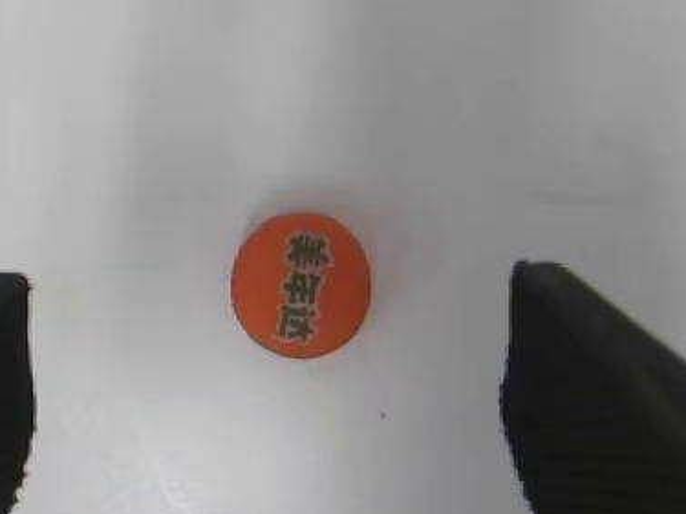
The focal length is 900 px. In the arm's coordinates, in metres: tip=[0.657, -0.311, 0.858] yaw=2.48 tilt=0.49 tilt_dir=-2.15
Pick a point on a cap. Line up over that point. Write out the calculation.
Cap: at (304, 282)
Where the gripper would land: (278, 304)
Offset right in the picture: about 0.005 m
Offset up in the picture: about 0.004 m
Picture right, in the arm's axes = (cos(yaw), sin(yaw)) = (cos(2.48), sin(2.48)) = (-0.789, 0.614)
Picture up, in the arm's axes = (-sin(yaw), cos(yaw)) = (-0.614, -0.789)
Move = offset right * picture right + offset up * picture up = 0.005 * (-0.789, 0.614) + 0.004 * (-0.614, -0.789) = (-0.006, 0.000) m
Goal = tip + move = (0.657, -0.311) + (-0.006, 0.000) = (0.651, -0.311) m
Length of the move = sqrt((-0.006)^2 + 0.000^2) = 0.006 m
Lined up already (within 0.02 m)? 0.006 < 0.02, so yes
